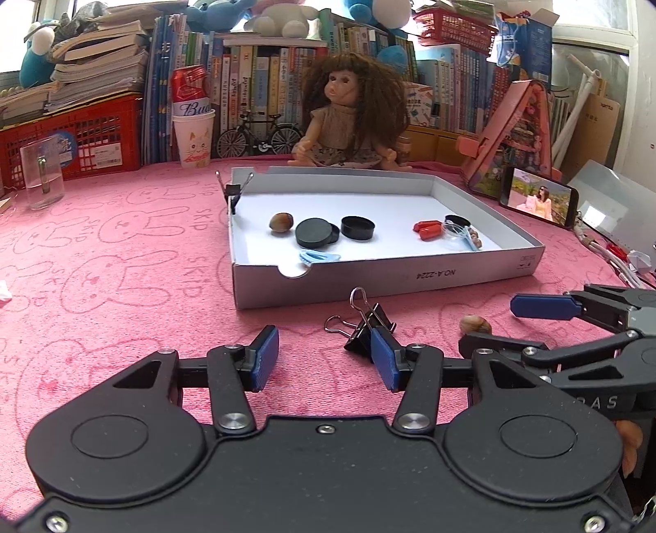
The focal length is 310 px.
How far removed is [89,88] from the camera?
1.190ft

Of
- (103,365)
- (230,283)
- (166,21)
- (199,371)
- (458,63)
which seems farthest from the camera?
(458,63)

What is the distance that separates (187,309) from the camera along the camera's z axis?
0.19 metres

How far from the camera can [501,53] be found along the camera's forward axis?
62.2 centimetres

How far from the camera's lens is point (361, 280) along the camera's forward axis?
0.21 metres

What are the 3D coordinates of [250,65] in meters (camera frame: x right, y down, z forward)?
(-0.148, -0.379, 0.500)

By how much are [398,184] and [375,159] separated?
0.382 feet

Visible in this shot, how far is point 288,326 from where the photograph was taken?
188mm

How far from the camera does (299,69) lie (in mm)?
527

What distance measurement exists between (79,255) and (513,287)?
0.42 m

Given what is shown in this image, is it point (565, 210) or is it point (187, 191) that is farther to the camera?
point (565, 210)

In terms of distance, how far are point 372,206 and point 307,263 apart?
0.17 meters

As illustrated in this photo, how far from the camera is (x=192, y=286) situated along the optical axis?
21.0 centimetres

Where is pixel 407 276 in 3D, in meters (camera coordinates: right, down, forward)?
(0.059, 0.013, 0.217)

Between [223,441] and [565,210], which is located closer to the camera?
[223,441]

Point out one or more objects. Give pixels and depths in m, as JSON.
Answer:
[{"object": "pink cloth", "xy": [102, 262], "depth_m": 0.219}]

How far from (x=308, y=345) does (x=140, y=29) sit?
585 millimetres

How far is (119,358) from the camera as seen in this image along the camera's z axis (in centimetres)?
14.3
